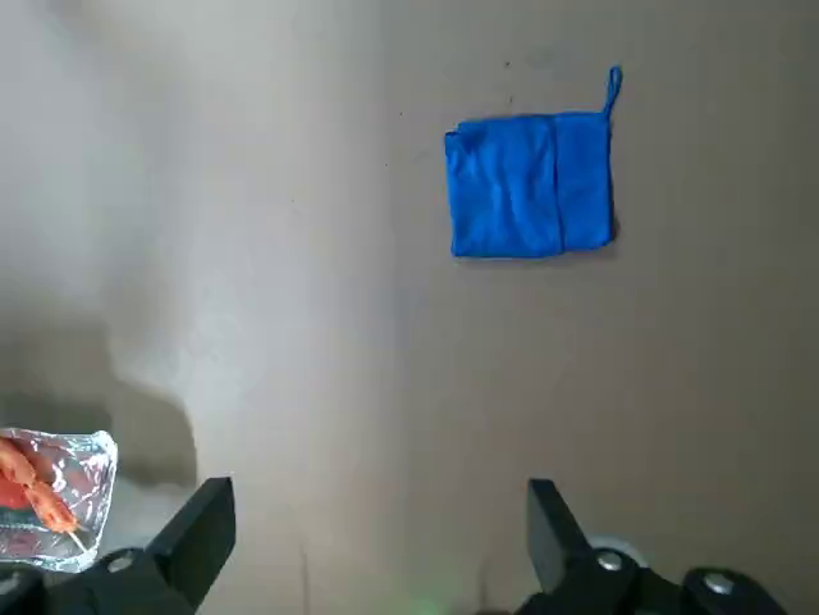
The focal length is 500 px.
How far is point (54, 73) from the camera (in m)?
0.567
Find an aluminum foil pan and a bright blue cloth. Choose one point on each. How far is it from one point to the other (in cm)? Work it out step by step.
Aluminum foil pan: at (78, 464), depth ≈ 64.5 cm
Bright blue cloth: at (527, 176), depth ≈ 52.6 cm
Difference in the image plane ≈ 65.8 cm
Depth difference = 64.5 − 52.6 = 11.9 cm
Total distance = √(difference in the image plane² + depth difference²) = √(65.8² + 11.9²) = 66.9 cm
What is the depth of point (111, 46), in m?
0.555
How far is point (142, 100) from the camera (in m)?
0.563
